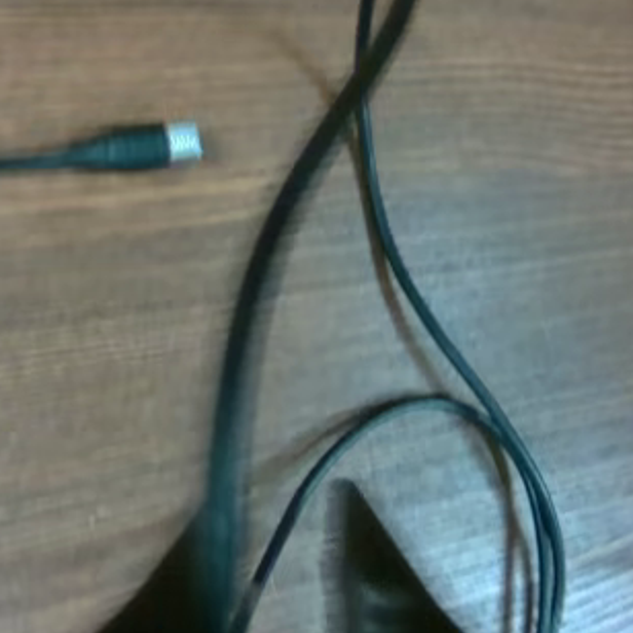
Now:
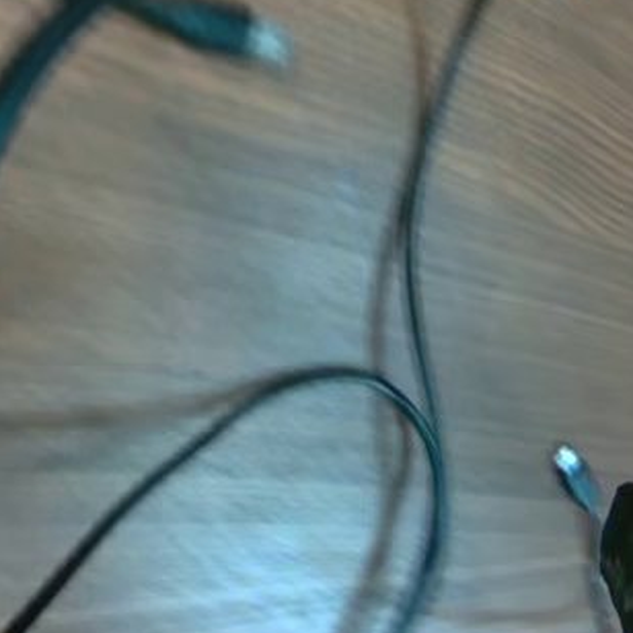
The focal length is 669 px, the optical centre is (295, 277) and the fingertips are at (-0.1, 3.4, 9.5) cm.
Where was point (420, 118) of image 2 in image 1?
[358, 140]
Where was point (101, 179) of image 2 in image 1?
[95, 312]
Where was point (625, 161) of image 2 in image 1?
[604, 87]
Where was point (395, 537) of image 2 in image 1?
[519, 532]
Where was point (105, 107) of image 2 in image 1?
[72, 253]
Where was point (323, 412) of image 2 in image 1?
[390, 440]
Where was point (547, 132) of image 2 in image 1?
[504, 96]
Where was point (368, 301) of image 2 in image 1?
[390, 321]
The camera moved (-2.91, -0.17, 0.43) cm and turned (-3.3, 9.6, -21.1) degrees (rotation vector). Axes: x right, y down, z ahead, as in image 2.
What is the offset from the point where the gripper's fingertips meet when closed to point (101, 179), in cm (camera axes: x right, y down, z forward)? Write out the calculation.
In image 1: (95, 312)
Lens distortion: small
Without the rotation = (95, 312) rotated by (3.3, -9.6, 21.1) degrees = (-25, 174)
Disparity in x = -25 - 101 = -126 px
Pixels from centre = -25 - 295 = -320 px
Depth = (focal length · move right - pixels from centre · move ahead) / disparity = (669 · (-2.91) - (-320) · 0.43) / (-126) = (-1946.79 - (-137.6)) / (-126) = -1809.19 / (-126) = 14.4 cm
Right of the camera = (x - centre x) · depth / focal length = (101 - 295) · 14.4 / 669 = -4.2 cm
Down from the camera = (y - centre y) · depth / focal length = (179 - 277) · 14.4 / 669 = -2.1 cm
From the fingertips = (right, down, depth) - fingertips = (-4.2, -2.1, 14.4) - (-0.1, 3.4, 9.5) = (-4.1, -5.5, 4.9) cm
Would the fingertips close on that exact spot? no
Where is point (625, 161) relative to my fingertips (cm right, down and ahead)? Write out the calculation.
In image 1: (604, 87)
Lens distortion: small
Without the rotation = (604, 87) rotated by (3.3, -9.6, 21.1) degrees = (532, 158)
Disparity in x = 532 - 625 = -93 px
Pixels from centre = 532 - 295 = 237 px
Depth = (focal length · move right - pixels from centre · move ahead) / disparity = (669 · (-2.91) - 237 · 0.43) / (-93) = (-1946.79 - 101.91) / (-93) = -2048.7 / (-93) = 22.0 cm
Right of the camera = (x - centre x) · depth / focal length = (625 - 295) · 22.0 / 669 = 10.9 cm
Down from the camera = (y - centre y) · depth / focal length = (161 - 277) · 22.0 / 669 = -3.8 cm
From the fingertips = (right, down, depth) - fingertips = (10.9, -3.8, 22.0) - (-0.1, 3.4, 9.5) = (11.0, -7.2, 12.5) cm
Would the fingertips close on that exact spot? no
